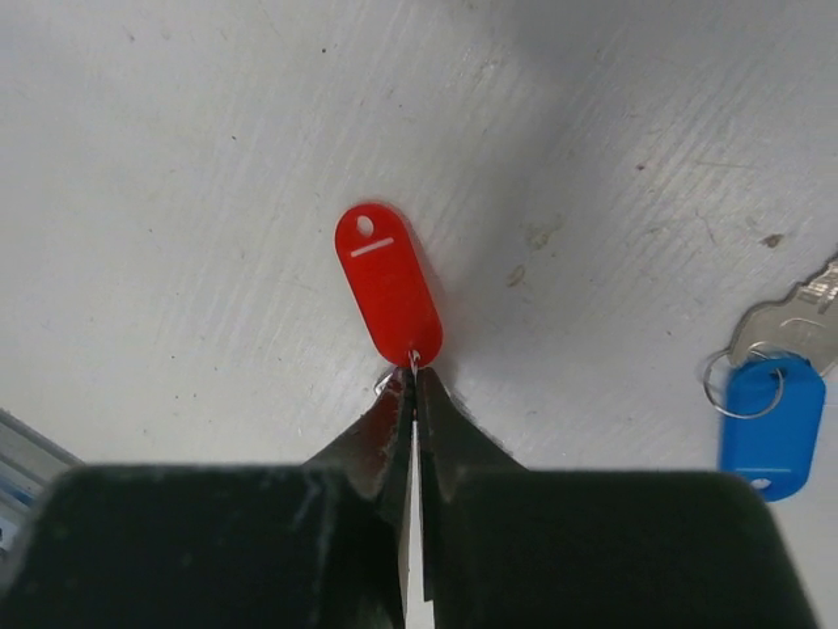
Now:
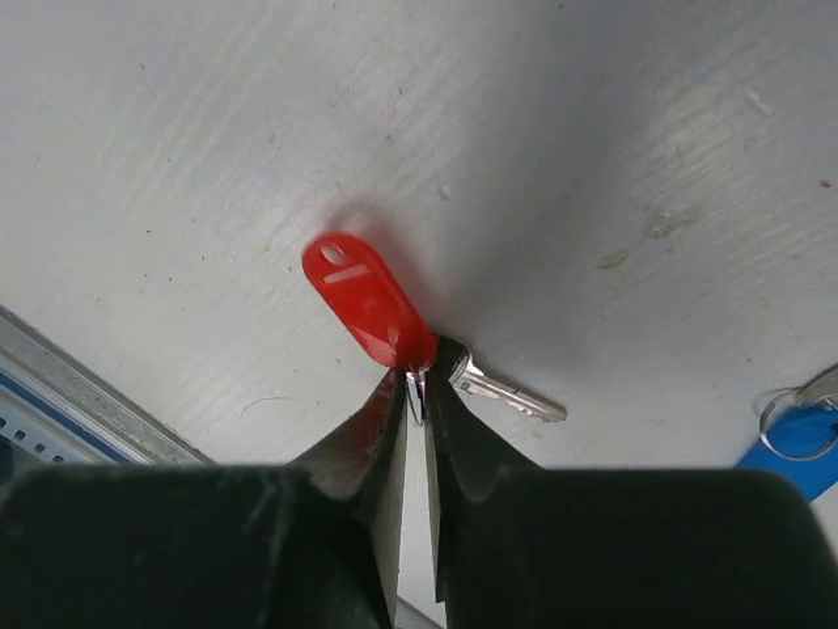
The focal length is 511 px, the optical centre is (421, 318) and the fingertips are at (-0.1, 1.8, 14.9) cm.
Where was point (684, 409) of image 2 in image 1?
[639, 400]
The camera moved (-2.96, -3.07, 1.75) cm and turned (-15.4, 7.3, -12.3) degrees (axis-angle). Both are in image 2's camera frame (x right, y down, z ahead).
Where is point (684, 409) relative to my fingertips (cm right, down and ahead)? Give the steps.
Same point in image 1: (639, 400)
Lens distortion: small
Corrected for the turn = (639, 400) rotated by (15.4, -7.3, 12.3) degrees = (556, 297)
Disparity in x = 556 - 684 = -128 px
Pixels from centre = 556 - 421 = 135 px
Depth = (focal length * move right - pixels from centre * move ahead) / disparity = (511 * (-2.96) - 135 * 1.75) / (-128) = (-1512.56 - 236.25) / (-128) = -1748.81 / (-128) = 13.7 cm
Right of the camera = (x - centre x) * depth / focal length = (684 - 421) * 13.7 / 511 = 7.1 cm
Down from the camera = (y - centre y) * depth / focal length = (409 - 318) * 13.7 / 511 = 2.4 cm
Offset = (right, down, depth) - fingertips = (7.1, 2.4, 13.7) - (-0.1, 1.8, 14.9) = (7.2, 0.6, -1.2) cm
Between the fingers? no
